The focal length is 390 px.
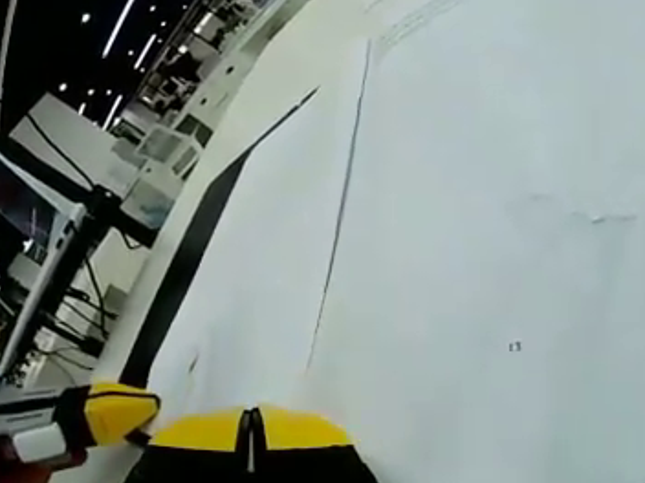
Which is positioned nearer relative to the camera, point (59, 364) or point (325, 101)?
point (325, 101)

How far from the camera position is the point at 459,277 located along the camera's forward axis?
0.336 ft

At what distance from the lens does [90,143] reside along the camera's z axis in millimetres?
3909

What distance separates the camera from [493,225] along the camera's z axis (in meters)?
0.102

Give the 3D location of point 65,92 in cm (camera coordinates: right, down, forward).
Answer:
(-342.2, -211.0, 416.6)

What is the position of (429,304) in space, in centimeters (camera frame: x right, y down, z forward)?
(3.1, 1.7, 10.6)

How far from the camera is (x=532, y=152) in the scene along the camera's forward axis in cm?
10.3

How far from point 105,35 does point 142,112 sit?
1328 mm

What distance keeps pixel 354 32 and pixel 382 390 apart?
37.9 cm

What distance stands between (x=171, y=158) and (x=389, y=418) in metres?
3.399

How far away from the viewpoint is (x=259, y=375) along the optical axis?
0.148 metres

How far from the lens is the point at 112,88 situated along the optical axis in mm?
4563

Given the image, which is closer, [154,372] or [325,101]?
[154,372]

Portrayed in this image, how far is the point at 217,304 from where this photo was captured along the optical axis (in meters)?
0.229

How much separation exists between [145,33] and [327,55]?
571.5cm

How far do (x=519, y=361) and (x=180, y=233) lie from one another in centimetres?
45.0

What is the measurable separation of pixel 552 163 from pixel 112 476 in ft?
1.042

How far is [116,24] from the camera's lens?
422.7cm

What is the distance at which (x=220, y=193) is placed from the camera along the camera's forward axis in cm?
40.3

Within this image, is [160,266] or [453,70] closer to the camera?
[453,70]

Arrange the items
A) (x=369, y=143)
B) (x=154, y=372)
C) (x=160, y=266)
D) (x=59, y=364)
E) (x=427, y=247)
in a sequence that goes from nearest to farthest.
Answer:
(x=427, y=247)
(x=369, y=143)
(x=154, y=372)
(x=160, y=266)
(x=59, y=364)

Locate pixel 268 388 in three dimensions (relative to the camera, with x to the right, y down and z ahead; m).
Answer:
(-0.019, 0.056, 0.138)

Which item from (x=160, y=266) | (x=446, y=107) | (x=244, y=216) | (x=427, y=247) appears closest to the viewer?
(x=427, y=247)
